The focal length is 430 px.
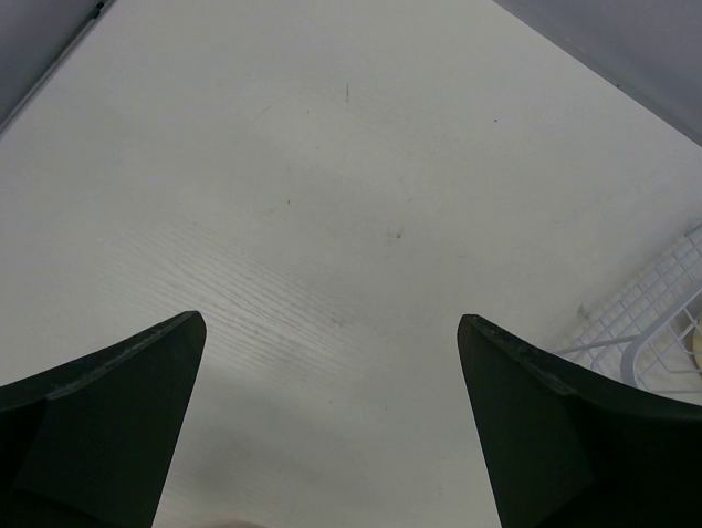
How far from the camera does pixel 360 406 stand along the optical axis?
326 millimetres

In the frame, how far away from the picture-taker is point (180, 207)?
0.321 metres

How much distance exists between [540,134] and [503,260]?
0.141 meters

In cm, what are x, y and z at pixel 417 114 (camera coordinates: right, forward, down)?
(6.0, 39.4, -13.5)

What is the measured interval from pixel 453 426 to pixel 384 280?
0.129 meters

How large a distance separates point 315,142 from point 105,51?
0.571 feet

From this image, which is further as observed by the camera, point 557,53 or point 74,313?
point 557,53

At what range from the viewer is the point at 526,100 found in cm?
43.2

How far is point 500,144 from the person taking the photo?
0.412m

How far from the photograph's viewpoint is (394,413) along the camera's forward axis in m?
0.332

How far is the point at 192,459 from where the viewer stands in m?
0.287

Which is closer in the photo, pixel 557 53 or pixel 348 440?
pixel 348 440

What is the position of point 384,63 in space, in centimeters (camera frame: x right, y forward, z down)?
(3.0, 39.5, -18.2)

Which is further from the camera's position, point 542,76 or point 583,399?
point 542,76

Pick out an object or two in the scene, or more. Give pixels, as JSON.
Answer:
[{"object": "rack", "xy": [650, 319]}]

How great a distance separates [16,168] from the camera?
296 mm

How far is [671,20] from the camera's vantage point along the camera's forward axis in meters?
0.433

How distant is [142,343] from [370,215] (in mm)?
269
